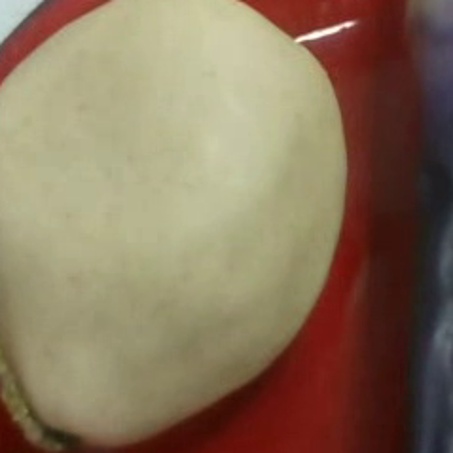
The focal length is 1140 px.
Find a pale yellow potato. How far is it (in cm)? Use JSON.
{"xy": [160, 171], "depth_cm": 19.8}
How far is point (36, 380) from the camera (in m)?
0.205
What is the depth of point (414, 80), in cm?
27.0
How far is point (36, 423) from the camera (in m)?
0.212
